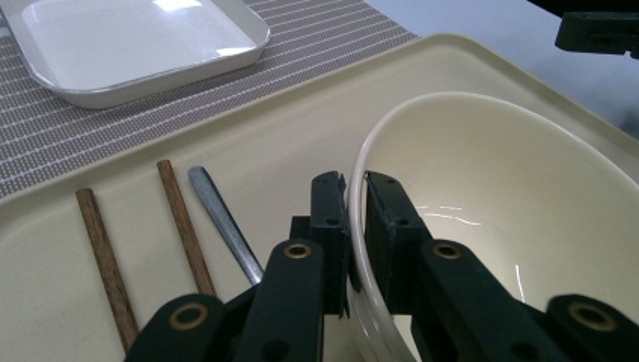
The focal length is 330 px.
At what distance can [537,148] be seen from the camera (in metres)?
0.15

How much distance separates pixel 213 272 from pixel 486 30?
0.37 m

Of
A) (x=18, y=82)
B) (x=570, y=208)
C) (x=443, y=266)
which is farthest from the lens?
(x=18, y=82)

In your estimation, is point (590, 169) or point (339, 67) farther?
point (339, 67)

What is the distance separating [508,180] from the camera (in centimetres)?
16.7

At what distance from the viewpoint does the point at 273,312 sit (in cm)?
5.5

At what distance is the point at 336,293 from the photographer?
0.253 ft

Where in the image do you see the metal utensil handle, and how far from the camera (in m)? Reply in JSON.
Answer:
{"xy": [225, 222], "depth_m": 0.162}

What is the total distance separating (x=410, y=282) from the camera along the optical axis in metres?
0.08

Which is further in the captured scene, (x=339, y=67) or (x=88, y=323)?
(x=339, y=67)

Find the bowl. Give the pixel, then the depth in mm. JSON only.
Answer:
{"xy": [520, 219], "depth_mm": 167}

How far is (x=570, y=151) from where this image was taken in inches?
5.70

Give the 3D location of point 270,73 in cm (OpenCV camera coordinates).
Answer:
(-3.7, -8.1, 24.4)

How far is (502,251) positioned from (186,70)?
21.3 cm

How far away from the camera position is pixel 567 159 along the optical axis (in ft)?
0.48

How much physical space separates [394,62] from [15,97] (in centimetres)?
25.9

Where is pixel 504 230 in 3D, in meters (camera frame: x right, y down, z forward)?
(0.096, 0.026, 0.171)

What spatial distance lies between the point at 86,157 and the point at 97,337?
9.7 centimetres

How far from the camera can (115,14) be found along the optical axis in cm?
25.7
